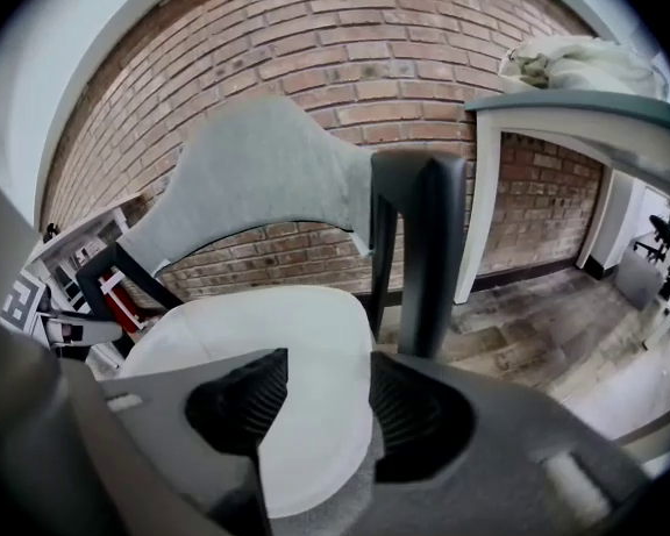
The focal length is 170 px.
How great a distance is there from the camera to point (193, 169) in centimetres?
27.7

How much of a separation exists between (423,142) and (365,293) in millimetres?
594

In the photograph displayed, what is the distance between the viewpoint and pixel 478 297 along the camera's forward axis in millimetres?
705

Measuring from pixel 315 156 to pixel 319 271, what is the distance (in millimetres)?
486

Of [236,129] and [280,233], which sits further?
[280,233]

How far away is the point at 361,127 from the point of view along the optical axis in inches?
15.80

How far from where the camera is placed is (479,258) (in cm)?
57.4

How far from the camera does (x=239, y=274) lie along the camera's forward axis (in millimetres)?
703

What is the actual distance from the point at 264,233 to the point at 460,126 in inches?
28.46

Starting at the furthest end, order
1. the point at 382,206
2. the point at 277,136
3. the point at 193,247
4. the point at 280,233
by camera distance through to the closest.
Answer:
the point at 280,233 > the point at 193,247 > the point at 277,136 > the point at 382,206

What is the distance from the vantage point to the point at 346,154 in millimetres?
194

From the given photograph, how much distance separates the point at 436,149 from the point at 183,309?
690 mm

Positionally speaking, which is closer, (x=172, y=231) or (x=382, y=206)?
(x=382, y=206)

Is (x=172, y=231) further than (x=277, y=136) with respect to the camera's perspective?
Yes

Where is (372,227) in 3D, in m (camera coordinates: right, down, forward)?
(0.042, -0.045, 0.190)

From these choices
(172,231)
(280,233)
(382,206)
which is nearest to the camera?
(382,206)

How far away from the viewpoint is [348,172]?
19.7 centimetres

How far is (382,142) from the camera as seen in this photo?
1.391ft

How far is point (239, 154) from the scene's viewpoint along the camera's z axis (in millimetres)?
281

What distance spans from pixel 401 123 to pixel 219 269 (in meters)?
0.860

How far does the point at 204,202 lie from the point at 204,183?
0.140 ft

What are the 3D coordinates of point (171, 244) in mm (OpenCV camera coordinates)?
(-356, -50, 294)

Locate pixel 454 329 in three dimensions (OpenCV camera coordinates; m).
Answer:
(0.495, 0.255, 0.639)
